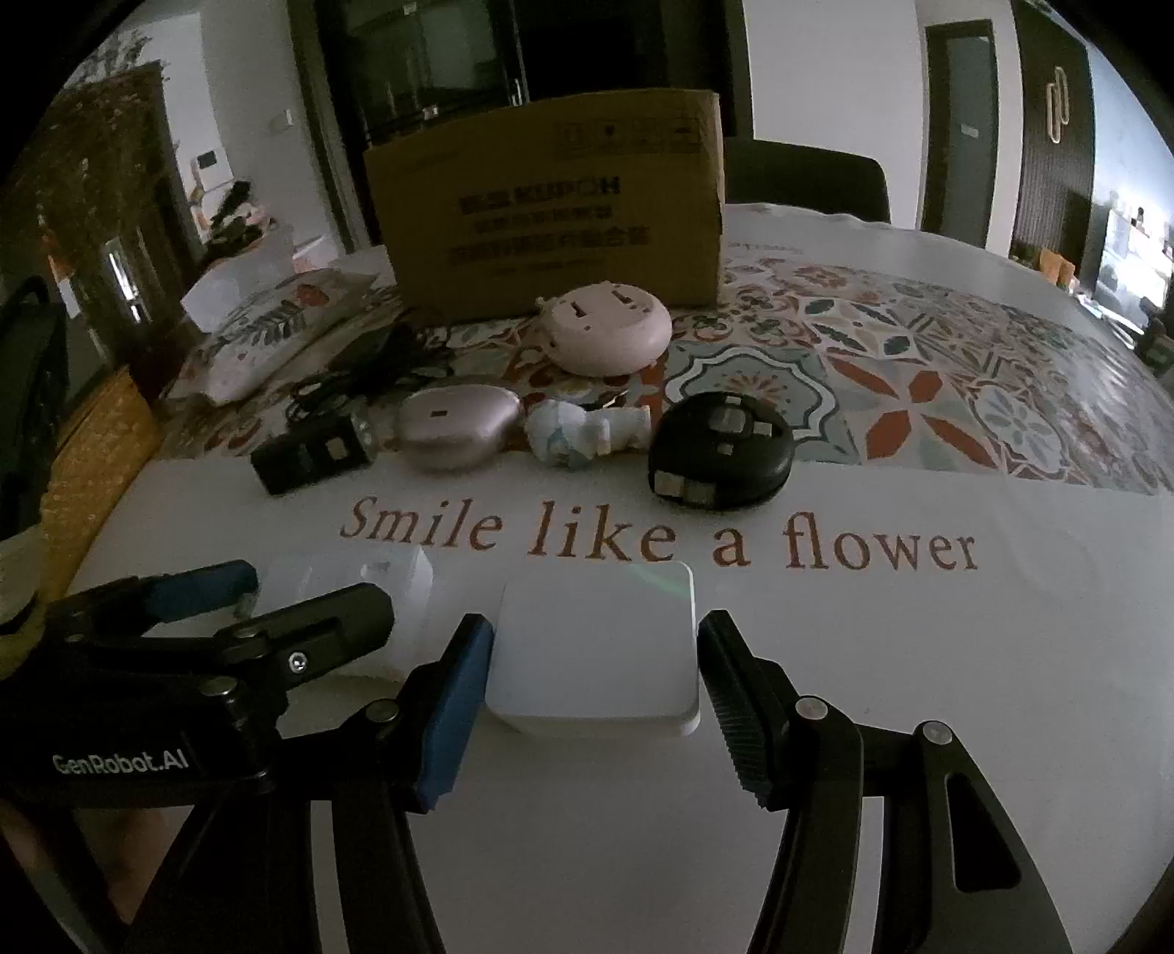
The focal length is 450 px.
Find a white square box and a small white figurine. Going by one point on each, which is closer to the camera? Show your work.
White square box: at (599, 646), depth: about 10.6 cm
Small white figurine: at (587, 434), depth: about 17.3 cm
Depths: 10.6 < 17.3
Answer: white square box
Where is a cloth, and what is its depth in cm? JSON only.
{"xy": [916, 366], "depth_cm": 22.0}
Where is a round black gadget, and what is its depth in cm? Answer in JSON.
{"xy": [723, 458], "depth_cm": 15.0}
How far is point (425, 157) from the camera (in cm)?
20.6
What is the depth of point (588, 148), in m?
0.20
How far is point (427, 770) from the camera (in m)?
0.06
